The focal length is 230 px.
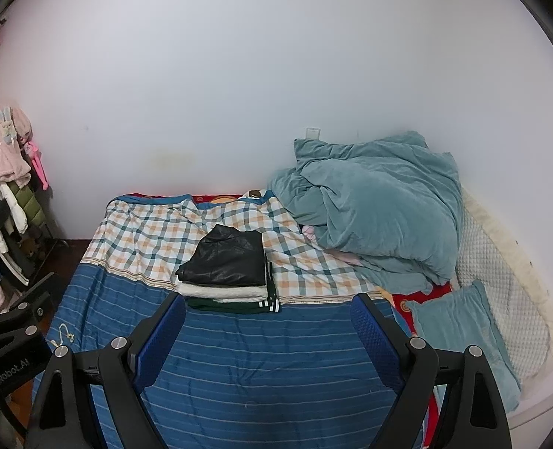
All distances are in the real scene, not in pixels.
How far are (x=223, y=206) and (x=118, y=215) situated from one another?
734 millimetres

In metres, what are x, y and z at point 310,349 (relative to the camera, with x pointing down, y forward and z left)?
(0.471, 0.767, -0.132)

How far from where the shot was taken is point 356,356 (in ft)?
2.427

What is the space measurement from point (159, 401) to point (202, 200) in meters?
1.234

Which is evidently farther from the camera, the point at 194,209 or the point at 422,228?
the point at 194,209

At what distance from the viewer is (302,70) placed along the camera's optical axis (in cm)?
108.4

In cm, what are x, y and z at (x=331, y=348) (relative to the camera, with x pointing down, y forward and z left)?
(47.4, 77.0, -21.8)

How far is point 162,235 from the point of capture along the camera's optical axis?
119.7 centimetres

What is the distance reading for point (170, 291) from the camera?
925 millimetres

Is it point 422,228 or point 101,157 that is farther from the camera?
point 101,157

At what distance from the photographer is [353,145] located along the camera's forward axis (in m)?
1.285

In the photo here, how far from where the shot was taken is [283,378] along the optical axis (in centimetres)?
67.2

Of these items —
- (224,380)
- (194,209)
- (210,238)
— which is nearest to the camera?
(224,380)

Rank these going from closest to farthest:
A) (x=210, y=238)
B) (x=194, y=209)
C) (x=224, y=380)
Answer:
(x=224, y=380), (x=210, y=238), (x=194, y=209)

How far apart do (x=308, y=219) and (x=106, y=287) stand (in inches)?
43.40

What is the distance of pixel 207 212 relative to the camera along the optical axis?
137.8 cm

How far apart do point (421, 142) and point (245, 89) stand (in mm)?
1125

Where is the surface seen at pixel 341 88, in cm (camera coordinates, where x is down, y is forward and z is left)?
(-81.8, 115.4, -39.6)

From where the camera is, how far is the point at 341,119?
4.204ft

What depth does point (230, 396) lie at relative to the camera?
59.8 centimetres

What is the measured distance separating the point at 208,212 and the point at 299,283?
734 mm

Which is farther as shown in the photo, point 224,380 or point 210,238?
point 210,238

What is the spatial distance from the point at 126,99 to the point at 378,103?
158.4 cm
